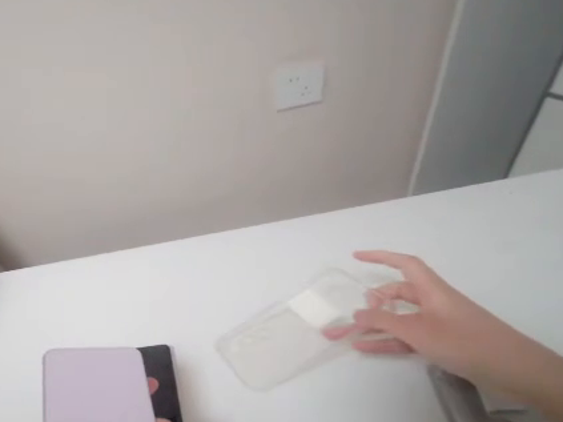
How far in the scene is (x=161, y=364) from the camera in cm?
36.2

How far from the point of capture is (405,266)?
370 millimetres

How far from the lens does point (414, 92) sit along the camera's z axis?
0.98 metres

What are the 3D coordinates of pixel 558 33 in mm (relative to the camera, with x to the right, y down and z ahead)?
(347, -313, 810)

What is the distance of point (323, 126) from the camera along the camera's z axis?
990 mm

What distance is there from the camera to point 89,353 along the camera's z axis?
0.822ft

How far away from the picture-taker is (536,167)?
91.5 cm

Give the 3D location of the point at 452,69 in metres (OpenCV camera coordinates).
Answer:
(0.263, -0.315, 0.936)

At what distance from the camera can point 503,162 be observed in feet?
3.15

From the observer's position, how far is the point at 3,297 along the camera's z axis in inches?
17.65

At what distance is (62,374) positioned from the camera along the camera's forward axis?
229 millimetres

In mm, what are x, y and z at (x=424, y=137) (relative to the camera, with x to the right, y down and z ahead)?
(259, -188, 1047)
